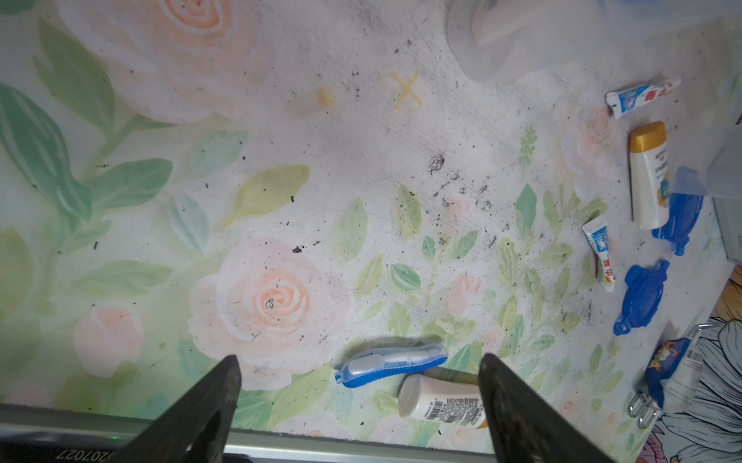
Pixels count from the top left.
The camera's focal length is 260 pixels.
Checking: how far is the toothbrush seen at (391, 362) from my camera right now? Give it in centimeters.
Depth: 22 cm.

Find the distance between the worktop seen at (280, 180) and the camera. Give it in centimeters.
That's 17 cm.

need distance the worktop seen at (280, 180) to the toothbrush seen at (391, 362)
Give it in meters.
Looks like 0.17 m.

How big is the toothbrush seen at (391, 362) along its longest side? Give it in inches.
Roughly 4 in at its longest.

